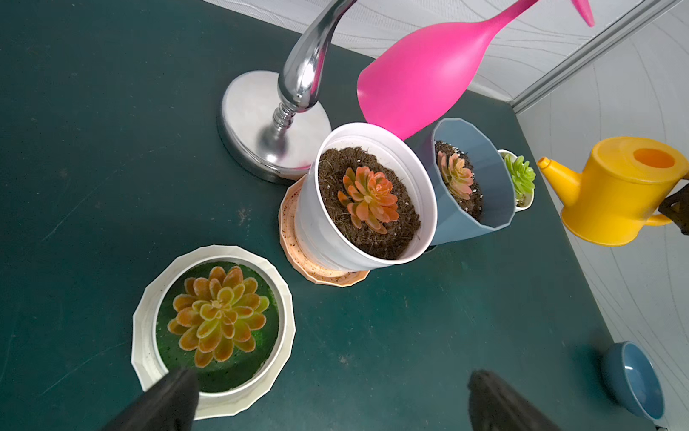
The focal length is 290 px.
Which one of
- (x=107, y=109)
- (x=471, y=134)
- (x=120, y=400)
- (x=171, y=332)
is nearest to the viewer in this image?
(x=171, y=332)

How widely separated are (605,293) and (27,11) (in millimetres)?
1048

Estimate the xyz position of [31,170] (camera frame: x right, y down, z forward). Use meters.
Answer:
(-0.268, -0.036, 0.235)

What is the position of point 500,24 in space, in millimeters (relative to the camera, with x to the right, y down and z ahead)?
(118, -135, 225)

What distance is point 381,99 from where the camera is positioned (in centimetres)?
27.5

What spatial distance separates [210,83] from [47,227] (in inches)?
8.70

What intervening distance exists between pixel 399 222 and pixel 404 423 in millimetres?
213

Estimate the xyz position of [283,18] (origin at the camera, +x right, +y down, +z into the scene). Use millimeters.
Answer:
(-99, -296, 466)

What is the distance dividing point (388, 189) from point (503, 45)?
0.538m

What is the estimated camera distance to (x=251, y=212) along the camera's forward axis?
318 millimetres

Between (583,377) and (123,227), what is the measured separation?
71.4cm

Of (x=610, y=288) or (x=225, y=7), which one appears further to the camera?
(x=610, y=288)

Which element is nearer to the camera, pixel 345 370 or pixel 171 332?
pixel 171 332

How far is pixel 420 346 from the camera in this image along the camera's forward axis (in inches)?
14.35

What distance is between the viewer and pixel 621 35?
0.619 metres

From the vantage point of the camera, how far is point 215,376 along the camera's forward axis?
0.631ft

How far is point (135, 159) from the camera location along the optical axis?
0.278 m

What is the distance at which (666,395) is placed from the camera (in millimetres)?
593

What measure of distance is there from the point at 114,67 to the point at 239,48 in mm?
154

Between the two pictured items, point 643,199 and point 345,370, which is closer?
point 345,370

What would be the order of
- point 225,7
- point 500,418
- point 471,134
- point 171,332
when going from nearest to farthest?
point 500,418 < point 171,332 < point 471,134 < point 225,7

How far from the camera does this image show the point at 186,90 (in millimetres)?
334

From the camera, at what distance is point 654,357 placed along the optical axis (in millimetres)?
603
